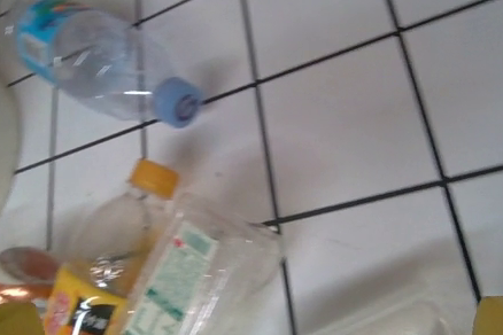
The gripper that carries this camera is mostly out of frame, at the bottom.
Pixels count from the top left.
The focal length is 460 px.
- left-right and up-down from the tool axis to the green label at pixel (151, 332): left by 5.2 cm, then down by 11.3 cm
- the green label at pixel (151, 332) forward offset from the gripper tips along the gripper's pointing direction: 10.0 cm
